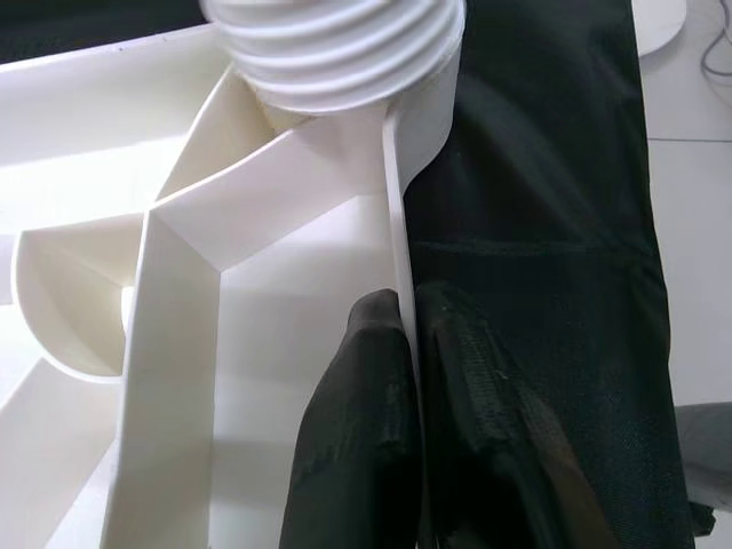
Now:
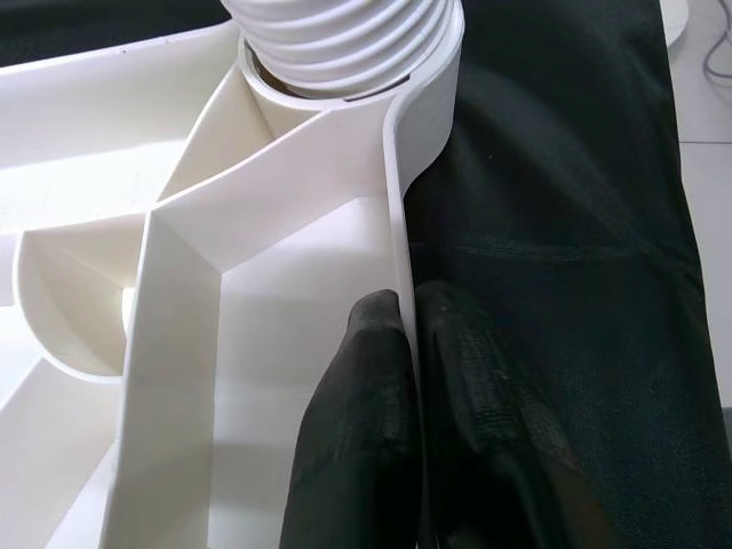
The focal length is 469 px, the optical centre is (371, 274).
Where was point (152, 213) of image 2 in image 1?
[151, 212]
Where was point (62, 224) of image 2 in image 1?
[59, 225]
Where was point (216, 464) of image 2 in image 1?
[215, 467]
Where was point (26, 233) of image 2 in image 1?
[25, 233]
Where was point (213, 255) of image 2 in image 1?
[211, 256]
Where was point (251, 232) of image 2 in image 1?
[249, 233]
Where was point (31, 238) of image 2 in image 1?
[29, 238]
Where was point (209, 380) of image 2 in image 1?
[208, 382]
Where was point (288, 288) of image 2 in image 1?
[287, 289]
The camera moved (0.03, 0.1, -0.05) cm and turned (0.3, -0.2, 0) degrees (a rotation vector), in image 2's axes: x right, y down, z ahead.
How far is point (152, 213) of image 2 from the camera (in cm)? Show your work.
Same point in image 1: (151, 212)
Lens distortion: small
With the camera's turn undone = (151, 212) rotated by (-0.3, 0.2, 0) degrees = (153, 215)
Shift in y = 215 - 213 = 2 px, too small to triangulate
Estimated depth ≈ 12.9 cm
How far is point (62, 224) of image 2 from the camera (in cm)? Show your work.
Same point in image 1: (59, 225)
Lens distortion: small
With the camera's turn undone = (59, 225) rotated by (-0.3, 0.2, 0) degrees = (62, 228)
Shift in y = 228 - 224 = 4 px, too small to triangulate
Estimated depth ≈ 13.4 cm
